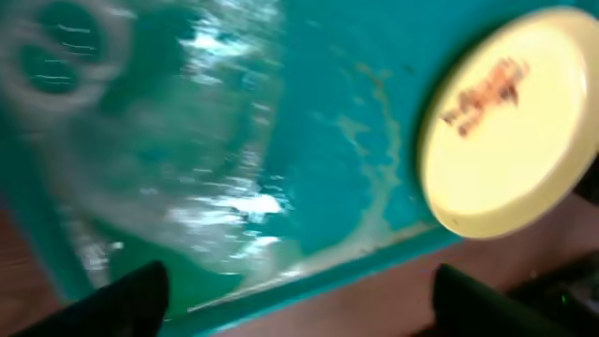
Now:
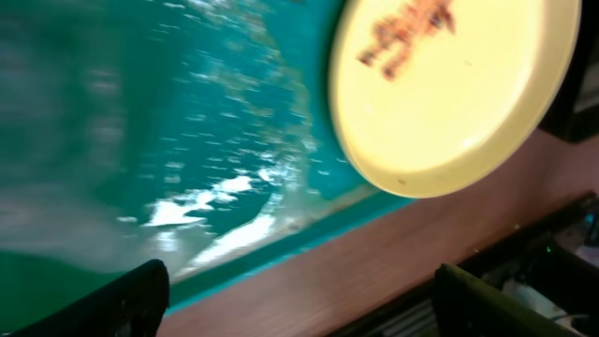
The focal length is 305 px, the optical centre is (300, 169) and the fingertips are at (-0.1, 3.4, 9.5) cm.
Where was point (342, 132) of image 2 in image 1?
[424, 173]
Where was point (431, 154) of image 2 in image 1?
[481, 201]
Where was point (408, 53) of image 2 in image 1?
[480, 118]
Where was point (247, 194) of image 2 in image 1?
[337, 219]
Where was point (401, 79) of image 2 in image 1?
[470, 138]
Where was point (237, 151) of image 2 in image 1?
[338, 181]
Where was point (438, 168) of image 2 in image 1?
[484, 214]
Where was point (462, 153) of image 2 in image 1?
[505, 204]
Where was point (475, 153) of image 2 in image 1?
[516, 206]
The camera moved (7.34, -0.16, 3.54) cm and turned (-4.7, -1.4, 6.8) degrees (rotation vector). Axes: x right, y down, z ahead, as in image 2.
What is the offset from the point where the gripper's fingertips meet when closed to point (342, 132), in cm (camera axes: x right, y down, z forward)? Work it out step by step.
Same point in image 1: (424, 173)
Lens distortion: small
With the camera's turn undone = (424, 173) rotated by (4.7, 1.4, -6.8) degrees = (431, 133)
Disparity in x = 431 − 342 = 89 px
Pixels from centre = 431 − 300 = 131 px
Depth = (focal length × move right − pixels from centre × move ahead) ÷ disparity = (305 × 7.34 − 131 × 3.54) ÷ 89 = (2238.7 − 463.74) ÷ 89 = 1774.96 ÷ 89 = 19.9 cm
Right of the camera = (x − centre x) × depth ÷ focal length = (342 − 300) × 19.9 ÷ 305 = 2.7 cm
Down from the camera = (y − centre y) × depth ÷ focal length = (132 − 169) × 19.9 ÷ 305 = -2.4 cm
Offset = (right, down, depth) − fingertips = (2.7, -2.4, 19.9) − (-0.1, 3.4, 9.5) = (2.8, -5.8, 10.4) cm
If I closed now, would that point be between the fingertips? no
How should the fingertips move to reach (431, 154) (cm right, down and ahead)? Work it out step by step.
Same point in image 1: (481, 201)
Lens distortion: small
With the camera's turn undone = (481, 201) rotated by (4.7, 1.4, -6.8) degrees = (492, 154)
Disparity in x = 492 − 431 = 61 px
Pixels from centre = 492 − 300 = 192 px
Depth = (focal length × move right − pixels from centre × move ahead) ÷ disparity = (305 × 7.34 − 192 × 3.54) ÷ 61 = (2238.7 − 679.68) ÷ 61 = 1559.02 ÷ 61 = 25.6 cm
Right of the camera = (x − centre x) × depth ÷ focal length = (431 − 300) × 25.6 ÷ 305 = 11.0 cm
Down from the camera = (y − centre y) × depth ÷ focal length = (154 − 169) × 25.6 ÷ 305 = -1.3 cm
Offset = (right, down, depth) − fingertips = (11.0, -1.3, 25.6) − (-0.1, 3.4, 9.5) = (11.1, -4.7, 16.1) cm
If I closed now, would that point be between the fingertips? no
